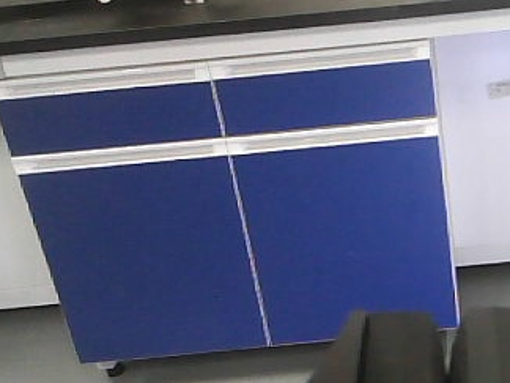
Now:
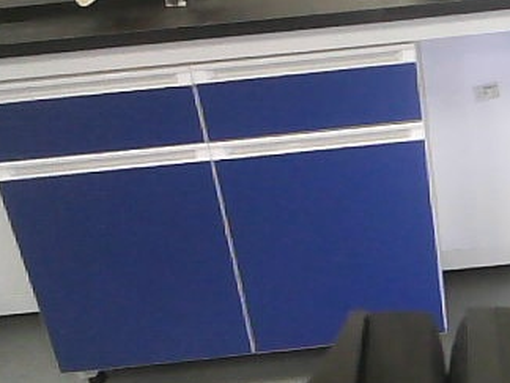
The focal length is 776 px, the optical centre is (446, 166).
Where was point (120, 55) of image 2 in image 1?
[140, 52]
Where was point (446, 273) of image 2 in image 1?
[459, 269]
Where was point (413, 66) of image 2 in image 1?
[427, 63]
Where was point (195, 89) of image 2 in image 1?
[213, 84]
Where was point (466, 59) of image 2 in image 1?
[480, 56]
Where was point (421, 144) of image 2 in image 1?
[434, 140]
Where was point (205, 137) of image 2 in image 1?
[222, 133]
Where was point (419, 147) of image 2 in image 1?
[433, 143]
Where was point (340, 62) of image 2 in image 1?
[356, 58]
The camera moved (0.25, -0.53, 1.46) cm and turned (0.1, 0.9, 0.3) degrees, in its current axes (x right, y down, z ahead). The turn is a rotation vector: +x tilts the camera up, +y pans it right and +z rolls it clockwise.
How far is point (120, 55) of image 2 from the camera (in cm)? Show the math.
Same point in image 1: (140, 52)
Lens distortion: small
With the camera's turn undone = (140, 52) rotated by (-0.1, -0.9, -0.3) degrees = (125, 54)
Shift in x = 125 - 120 = 5 px, too small to triangulate
Depth ~ 133.8 cm
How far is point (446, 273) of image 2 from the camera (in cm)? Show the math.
Same point in image 1: (459, 269)
Lens distortion: small
With the camera's turn undone = (459, 269) rotated by (-0.1, -0.9, -0.3) degrees = (447, 270)
Shift in y = 270 - 273 = -3 px, too small to triangulate
Depth ~ 196.0 cm
